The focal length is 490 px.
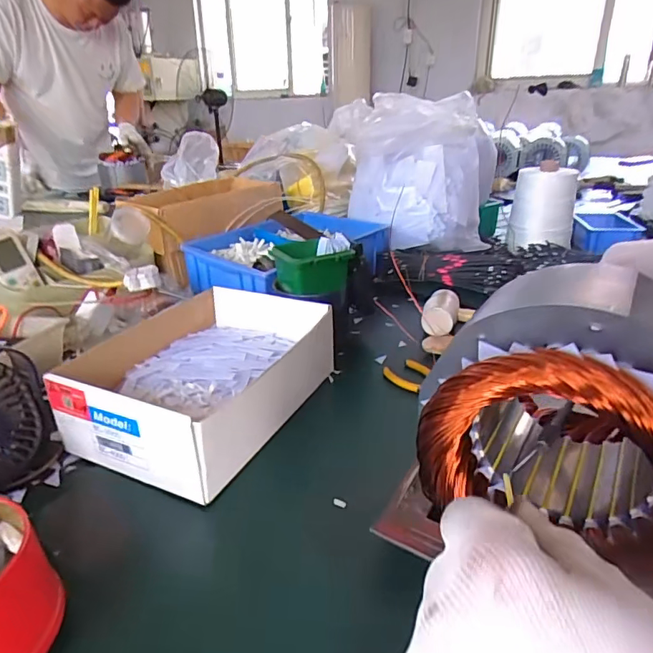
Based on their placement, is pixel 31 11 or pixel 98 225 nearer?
pixel 98 225

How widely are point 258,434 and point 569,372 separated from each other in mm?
284

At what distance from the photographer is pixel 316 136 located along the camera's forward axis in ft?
3.780

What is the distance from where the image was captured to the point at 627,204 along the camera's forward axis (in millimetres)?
1359

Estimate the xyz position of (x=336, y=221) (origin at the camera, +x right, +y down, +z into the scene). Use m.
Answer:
(0.017, -0.193, 0.901)

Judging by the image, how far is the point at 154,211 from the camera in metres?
0.761

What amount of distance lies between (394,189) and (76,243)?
1.681ft

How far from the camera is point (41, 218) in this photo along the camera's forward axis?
146.6 centimetres

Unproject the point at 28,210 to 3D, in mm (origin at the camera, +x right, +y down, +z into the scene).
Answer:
(-892, -347, 1439)

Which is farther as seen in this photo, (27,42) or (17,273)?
(27,42)

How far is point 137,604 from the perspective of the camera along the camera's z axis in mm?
318

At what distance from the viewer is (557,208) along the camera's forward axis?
88.5 centimetres

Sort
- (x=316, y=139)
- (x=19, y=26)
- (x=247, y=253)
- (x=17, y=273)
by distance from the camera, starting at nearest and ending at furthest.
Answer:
(x=17, y=273) → (x=247, y=253) → (x=316, y=139) → (x=19, y=26)

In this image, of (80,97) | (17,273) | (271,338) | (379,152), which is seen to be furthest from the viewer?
(80,97)

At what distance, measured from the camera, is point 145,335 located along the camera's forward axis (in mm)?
536

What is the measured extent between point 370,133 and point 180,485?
0.683m

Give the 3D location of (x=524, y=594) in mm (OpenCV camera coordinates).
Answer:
(57, 77, 143)

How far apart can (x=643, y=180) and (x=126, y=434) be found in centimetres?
268.9

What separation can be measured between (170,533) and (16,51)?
1833 mm

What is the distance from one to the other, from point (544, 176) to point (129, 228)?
720 millimetres

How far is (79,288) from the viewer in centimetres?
67.0

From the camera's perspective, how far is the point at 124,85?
2.042 m

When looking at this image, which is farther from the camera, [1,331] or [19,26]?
[19,26]
